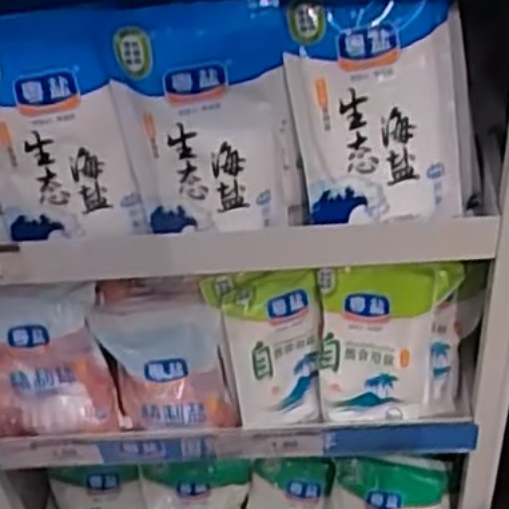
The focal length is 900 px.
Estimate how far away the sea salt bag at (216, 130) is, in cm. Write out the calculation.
Endpoints: (185, 4), (223, 231)
Actual size ≈ 16.2 cm
Apparent size = √((223 - 185)² + (231 - 4)²) = 230 px
Depth = focal length × actual size / apparent size = 900 × 16.2 / 230 = 63.4 cm
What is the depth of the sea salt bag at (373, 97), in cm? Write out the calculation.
Endpoints: (373, 0), (373, 222)
Actual size ≈ 16.1 cm
Apparent size = 222 - 0 = 222 px
Depth = focal length × actual size / apparent size = 900 × 16.1 / 222 = 65.3 cm
